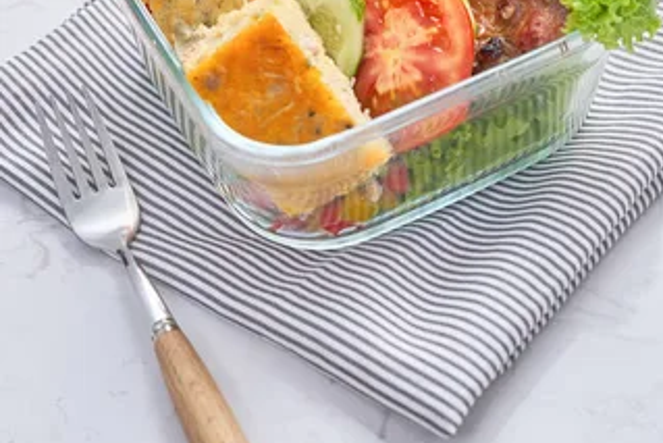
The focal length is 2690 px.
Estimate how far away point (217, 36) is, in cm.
93.6
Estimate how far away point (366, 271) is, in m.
0.952
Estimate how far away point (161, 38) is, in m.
0.944
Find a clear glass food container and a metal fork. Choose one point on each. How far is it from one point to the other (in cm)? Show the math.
Clear glass food container: at (377, 148), depth ≈ 92.3 cm
Metal fork: at (115, 231), depth ≈ 97.0 cm
Difference in the image plane ≈ 10.1 cm
Depth difference = 97.0 − 92.3 = 4.7 cm
Straight-line distance = √(difference in the image plane² + depth difference²) = √(10.1² + 4.7²) = 11.1 cm
